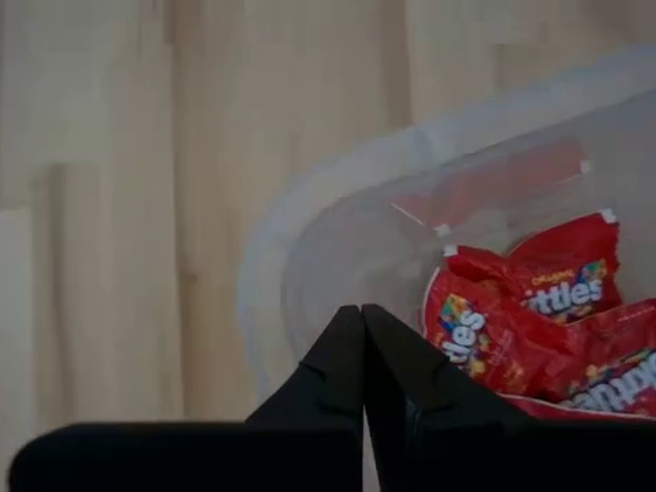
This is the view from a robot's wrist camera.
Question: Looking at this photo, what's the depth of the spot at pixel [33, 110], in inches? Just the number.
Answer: 10.5

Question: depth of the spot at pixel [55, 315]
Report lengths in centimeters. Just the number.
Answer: 25.6

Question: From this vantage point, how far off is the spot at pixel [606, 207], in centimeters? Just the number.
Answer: 23.4

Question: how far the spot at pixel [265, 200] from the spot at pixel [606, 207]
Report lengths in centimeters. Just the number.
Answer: 18.1

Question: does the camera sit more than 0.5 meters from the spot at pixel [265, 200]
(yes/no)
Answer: No

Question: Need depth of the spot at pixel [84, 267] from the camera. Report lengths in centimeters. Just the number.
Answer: 25.7

